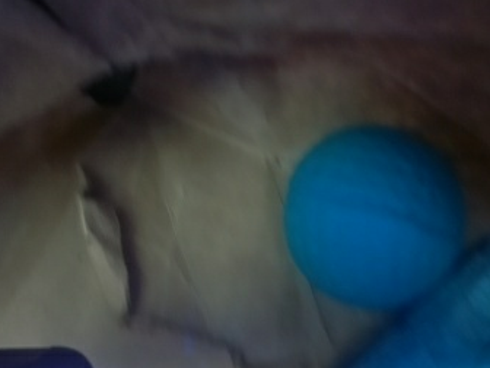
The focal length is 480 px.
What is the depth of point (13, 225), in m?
0.12
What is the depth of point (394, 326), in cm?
10.7
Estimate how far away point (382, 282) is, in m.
0.10
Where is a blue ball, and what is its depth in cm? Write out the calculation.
Location: (374, 208)
Edges: (374, 126), (374, 308)
Apparent span = 308 - 126 = 182 px
Physical span ≈ 4.0 cm
Depth = focal length × physical span / apparent span = 480 × 4.0 / 182 = 10.5 cm
